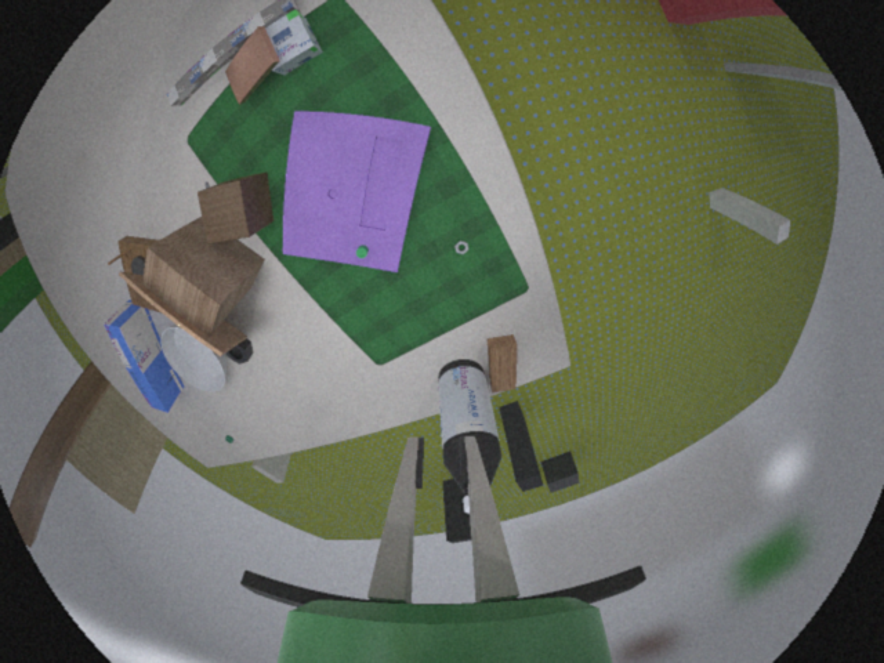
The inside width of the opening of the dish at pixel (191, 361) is 132 millimeters.
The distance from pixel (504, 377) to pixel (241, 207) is 371 millimeters.
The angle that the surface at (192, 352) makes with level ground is 0°.
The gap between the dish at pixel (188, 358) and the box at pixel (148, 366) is 31 millimeters.
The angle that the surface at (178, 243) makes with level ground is 90°.
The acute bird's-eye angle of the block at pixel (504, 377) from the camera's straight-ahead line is 5°.
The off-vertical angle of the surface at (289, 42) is 90°.
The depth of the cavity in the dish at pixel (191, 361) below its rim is 26 millimeters.
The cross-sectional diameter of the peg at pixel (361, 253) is 11 millimeters.
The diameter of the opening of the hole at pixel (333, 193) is 10 millimeters.
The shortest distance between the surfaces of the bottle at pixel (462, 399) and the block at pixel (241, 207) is 283 millimeters.
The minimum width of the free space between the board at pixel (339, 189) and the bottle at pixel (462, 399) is 152 millimeters.
